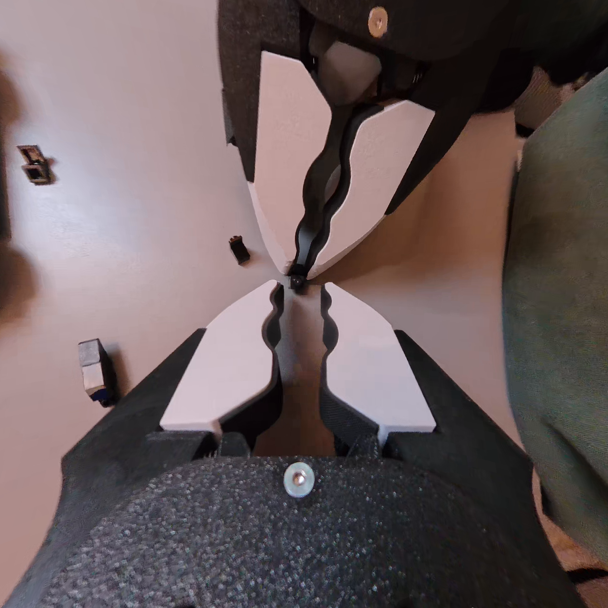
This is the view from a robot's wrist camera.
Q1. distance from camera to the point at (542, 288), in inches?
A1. 6.7 in.

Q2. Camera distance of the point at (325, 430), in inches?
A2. 5.9 in.

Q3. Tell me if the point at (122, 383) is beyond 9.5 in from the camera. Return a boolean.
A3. False

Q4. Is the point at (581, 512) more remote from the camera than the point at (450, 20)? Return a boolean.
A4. True

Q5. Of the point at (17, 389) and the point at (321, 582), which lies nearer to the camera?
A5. The point at (321, 582).

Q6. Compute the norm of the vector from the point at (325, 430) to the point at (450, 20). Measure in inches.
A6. 7.1 in.

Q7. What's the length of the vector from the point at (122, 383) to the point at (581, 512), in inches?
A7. 11.5 in.

